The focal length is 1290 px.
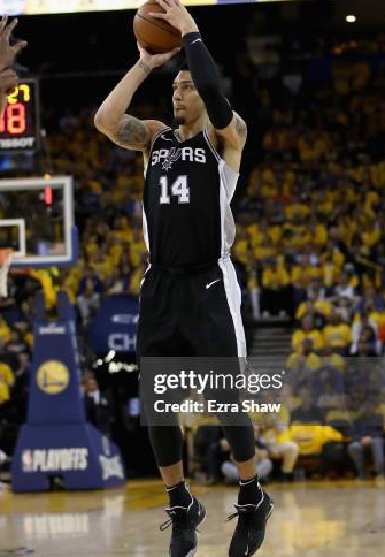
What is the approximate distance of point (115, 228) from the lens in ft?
75.5

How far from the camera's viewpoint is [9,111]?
14.3 m

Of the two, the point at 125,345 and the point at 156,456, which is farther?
the point at 125,345

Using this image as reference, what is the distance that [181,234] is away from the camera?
6237 millimetres

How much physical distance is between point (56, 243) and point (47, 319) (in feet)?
6.28

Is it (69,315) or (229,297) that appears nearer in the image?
(229,297)

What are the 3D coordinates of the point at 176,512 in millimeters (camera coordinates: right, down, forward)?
(-80, 1163, 6394)

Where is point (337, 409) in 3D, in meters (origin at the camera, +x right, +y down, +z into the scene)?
(1.77, 1.59, 15.71)

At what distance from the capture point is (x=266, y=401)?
44.3 ft

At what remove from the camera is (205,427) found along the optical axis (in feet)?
53.4

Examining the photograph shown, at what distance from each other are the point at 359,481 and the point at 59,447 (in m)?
3.84

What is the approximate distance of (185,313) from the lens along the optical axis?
6227mm

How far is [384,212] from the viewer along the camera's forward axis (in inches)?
872

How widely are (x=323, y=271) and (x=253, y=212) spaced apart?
10.6 ft

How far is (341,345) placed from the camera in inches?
674

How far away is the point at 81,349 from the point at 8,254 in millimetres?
2502

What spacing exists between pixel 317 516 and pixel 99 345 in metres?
7.20

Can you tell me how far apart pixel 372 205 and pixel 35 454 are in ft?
28.8

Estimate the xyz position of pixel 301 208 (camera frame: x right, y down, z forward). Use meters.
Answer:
(1.91, -1.22, 22.51)

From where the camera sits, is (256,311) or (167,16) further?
(256,311)

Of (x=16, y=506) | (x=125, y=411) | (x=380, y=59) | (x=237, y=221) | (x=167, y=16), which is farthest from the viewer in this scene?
(x=380, y=59)

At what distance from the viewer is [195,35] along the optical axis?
236 inches

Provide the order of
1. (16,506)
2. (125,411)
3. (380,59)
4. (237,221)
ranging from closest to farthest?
(16,506)
(125,411)
(237,221)
(380,59)
